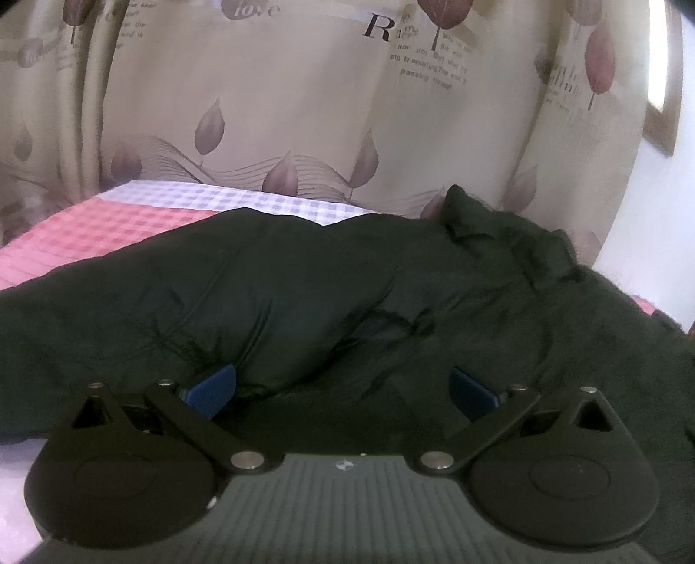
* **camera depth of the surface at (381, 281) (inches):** 9.0
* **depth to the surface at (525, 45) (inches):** 12.6
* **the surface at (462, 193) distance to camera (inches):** 17.1
